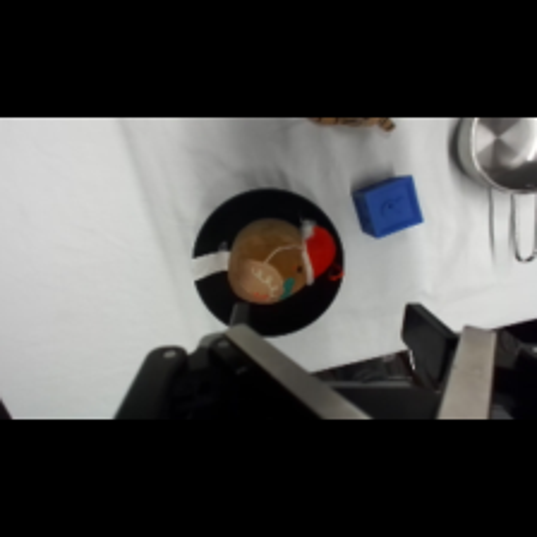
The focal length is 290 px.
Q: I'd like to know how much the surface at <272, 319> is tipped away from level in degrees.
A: 61
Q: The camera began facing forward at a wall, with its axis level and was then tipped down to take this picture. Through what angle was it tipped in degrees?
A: 75
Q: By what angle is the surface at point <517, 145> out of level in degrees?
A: 3
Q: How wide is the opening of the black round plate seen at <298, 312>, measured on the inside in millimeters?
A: 163
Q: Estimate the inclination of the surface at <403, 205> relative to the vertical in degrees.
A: 88
